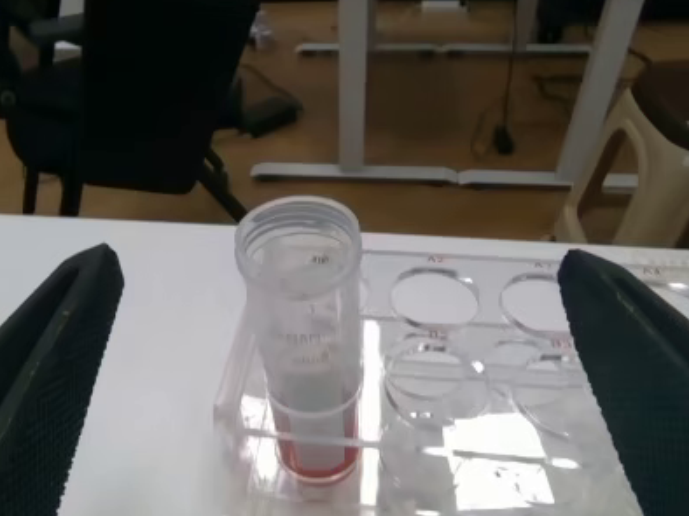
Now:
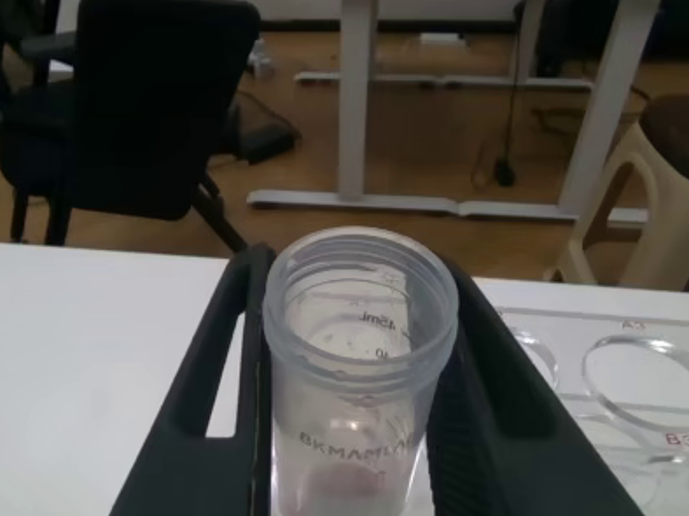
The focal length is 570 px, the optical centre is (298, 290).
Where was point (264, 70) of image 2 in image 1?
[266, 42]
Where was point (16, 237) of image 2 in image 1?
[28, 210]
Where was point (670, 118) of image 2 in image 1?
[658, 85]
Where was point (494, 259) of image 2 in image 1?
[492, 226]
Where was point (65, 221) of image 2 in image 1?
[78, 196]
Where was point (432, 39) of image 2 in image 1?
[433, 6]
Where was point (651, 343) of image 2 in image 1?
hidden
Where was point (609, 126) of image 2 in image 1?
[605, 93]
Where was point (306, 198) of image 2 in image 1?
[308, 170]
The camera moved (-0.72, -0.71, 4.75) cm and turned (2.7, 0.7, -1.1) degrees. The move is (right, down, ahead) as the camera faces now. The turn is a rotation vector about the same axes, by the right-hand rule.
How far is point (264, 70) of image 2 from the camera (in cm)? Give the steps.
Match in image 1: (266, 42)
Lens distortion: small
With the camera's turn undone = (266, 42) rotated by (-2.7, -0.7, 1.1) degrees = (264, 73)
Disparity in y = 73 - 70 = 3 px, too small to triangulate
Depth by eye ~ 240.7 cm
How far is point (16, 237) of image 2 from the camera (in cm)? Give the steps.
Match in image 1: (28, 210)
Lens distortion: small
With the camera's turn undone = (28, 210) rotated by (-2.7, -0.7, 1.1) degrees = (22, 232)
Disparity in x = 22 - 16 = 6 px, too small to triangulate
Depth by eye ~ 147.0 cm
